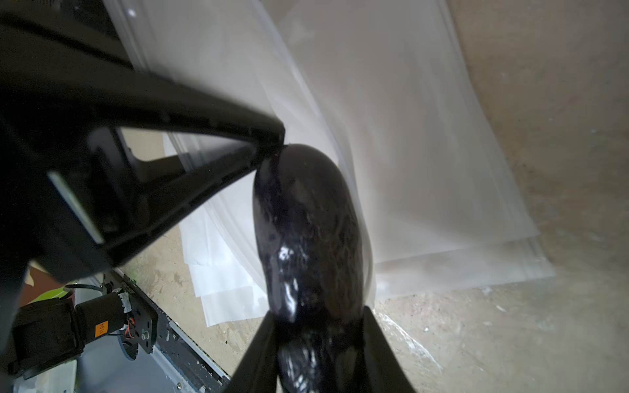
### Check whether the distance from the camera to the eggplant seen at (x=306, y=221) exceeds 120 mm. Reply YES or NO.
NO.

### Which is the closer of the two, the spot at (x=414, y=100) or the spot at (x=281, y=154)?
The spot at (x=281, y=154).

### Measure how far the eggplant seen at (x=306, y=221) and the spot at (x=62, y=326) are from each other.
489 mm.

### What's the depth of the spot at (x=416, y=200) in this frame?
161 mm.

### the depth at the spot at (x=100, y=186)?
66 mm.

